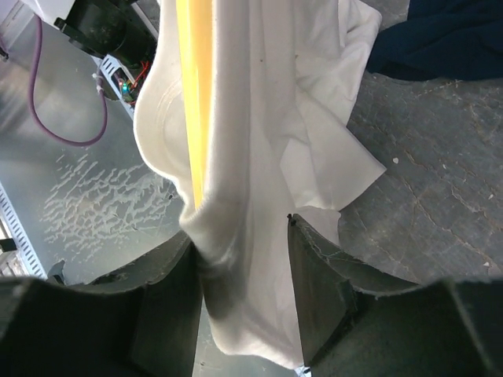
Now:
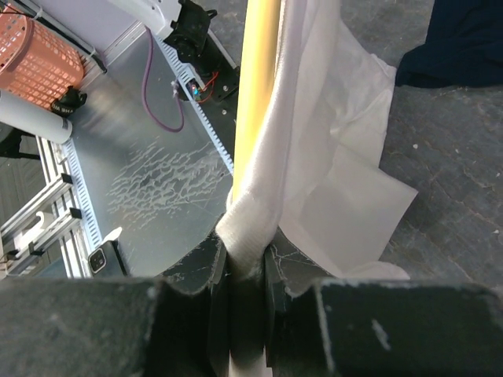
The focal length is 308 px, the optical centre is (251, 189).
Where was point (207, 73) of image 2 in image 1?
[134, 64]
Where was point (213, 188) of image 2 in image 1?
[162, 213]
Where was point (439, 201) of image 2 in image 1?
[423, 228]
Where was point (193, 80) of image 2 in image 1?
[120, 71]
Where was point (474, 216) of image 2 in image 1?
[462, 246]
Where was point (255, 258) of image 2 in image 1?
moved
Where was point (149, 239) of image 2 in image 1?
[99, 273]
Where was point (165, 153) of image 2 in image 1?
[100, 169]
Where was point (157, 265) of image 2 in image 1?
hidden
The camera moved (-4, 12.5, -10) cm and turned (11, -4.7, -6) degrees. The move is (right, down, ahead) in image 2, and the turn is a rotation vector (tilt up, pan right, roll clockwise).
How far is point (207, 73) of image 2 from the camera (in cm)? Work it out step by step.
Same point in image 1: (134, 64)
Lens distortion: small
Without the rotation = (134, 64) rotated by (-11, 4.7, 6) degrees = (177, 122)
Parallax in y = 122 - 73 = 49 px
Pixels from centre = 122 - 189 = -67 px
Depth = (focal length * move down - pixels from centre * move ahead) / parallax = (308 * 12.5 - (-67) * (-10)) / 49 = (3850 - 670) / 49 = 3180 / 49 = 64.9 cm
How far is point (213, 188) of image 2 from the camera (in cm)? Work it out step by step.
Same point in image 1: (162, 213)
Lens distortion: small
Without the rotation = (162, 213) rotated by (-11, 4.7, 6) degrees = (181, 265)
Parallax in y = 265 - 188 = 77 px
Pixels from centre = 265 - 189 = 76 px
Depth = (focal length * move down - pixels from centre * move ahead) / parallax = (308 * 12.5 - 76 * (-10)) / 77 = (3850 - (-760)) / 77 = 4610 / 77 = 59.9 cm
